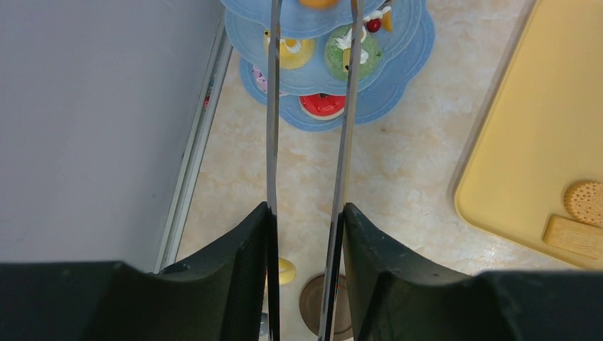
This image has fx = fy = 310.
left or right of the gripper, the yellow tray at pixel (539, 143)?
It's right for the yellow tray at pixel (539, 143).
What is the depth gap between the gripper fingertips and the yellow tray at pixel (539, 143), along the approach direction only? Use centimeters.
18.0 centimeters from the fingertips.
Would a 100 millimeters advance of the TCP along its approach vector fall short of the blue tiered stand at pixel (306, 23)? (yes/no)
yes
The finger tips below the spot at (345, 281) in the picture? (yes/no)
No.
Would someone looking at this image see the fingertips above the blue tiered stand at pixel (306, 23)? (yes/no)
No.
